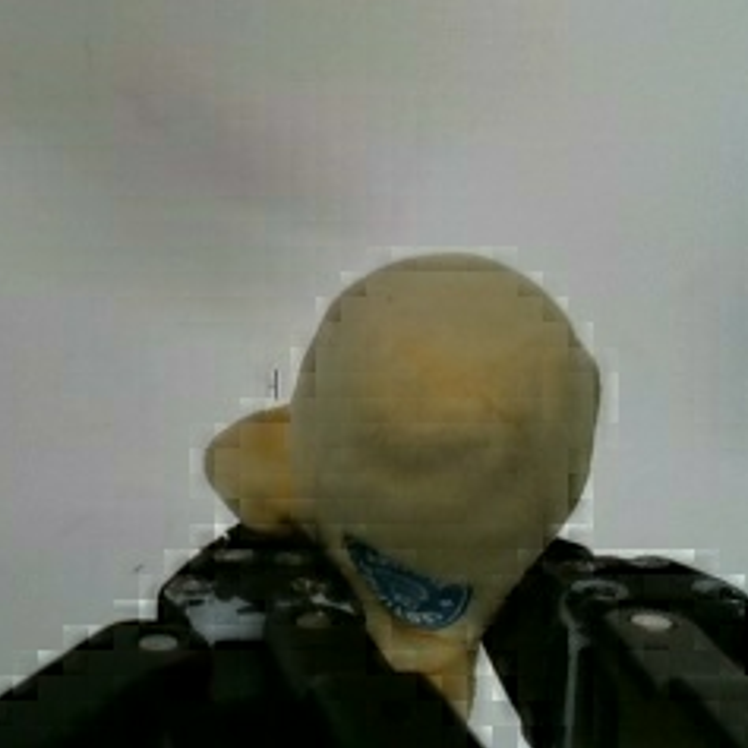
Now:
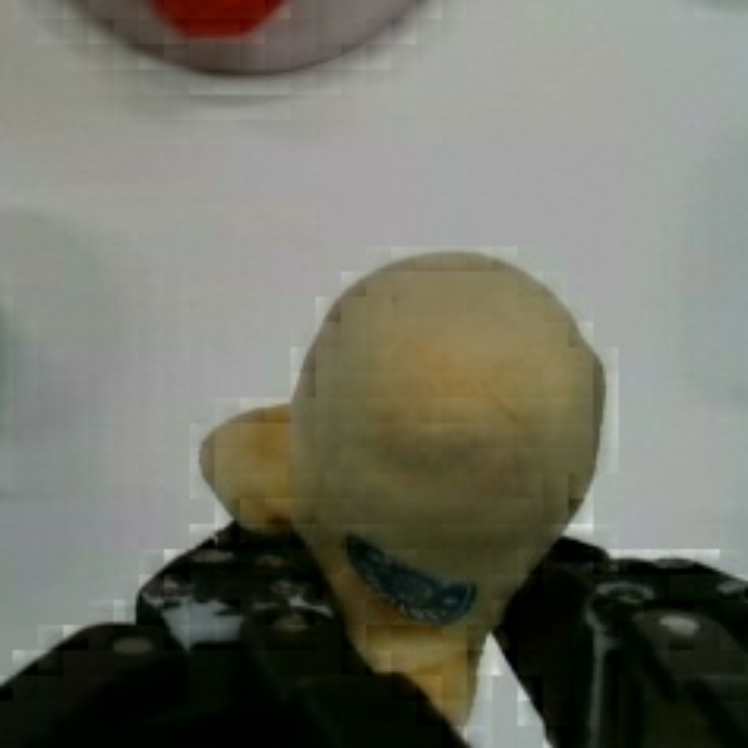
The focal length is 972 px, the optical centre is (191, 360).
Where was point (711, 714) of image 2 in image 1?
on the gripper
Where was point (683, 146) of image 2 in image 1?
out of view
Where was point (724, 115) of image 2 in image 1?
out of view
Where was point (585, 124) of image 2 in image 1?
out of view
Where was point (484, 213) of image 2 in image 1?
out of view
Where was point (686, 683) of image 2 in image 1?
on the gripper
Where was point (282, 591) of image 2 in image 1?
on the gripper
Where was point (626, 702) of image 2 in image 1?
on the gripper
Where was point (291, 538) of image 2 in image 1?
on the gripper
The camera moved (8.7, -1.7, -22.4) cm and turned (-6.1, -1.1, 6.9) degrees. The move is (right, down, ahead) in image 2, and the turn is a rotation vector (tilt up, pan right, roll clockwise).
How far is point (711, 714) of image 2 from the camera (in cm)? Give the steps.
Same point in image 1: it moves with the camera, so can't triangulate
Depth: about 9.2 cm
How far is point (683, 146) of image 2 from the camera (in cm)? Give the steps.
Same point in image 1: out of view, so can't triangulate
Depth: about 52.7 cm
